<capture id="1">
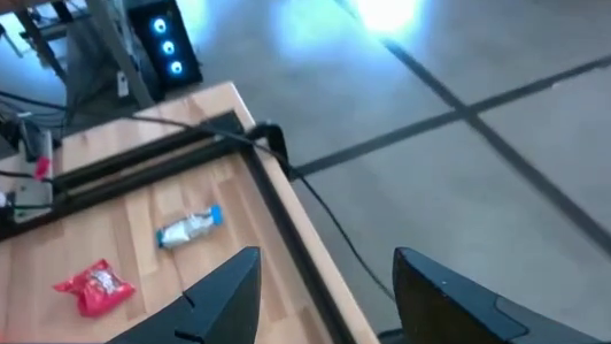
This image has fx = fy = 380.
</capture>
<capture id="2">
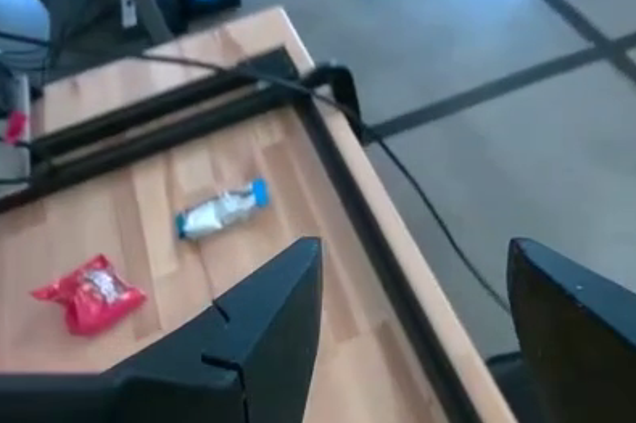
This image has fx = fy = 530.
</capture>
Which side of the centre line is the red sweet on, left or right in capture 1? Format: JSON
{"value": "left"}
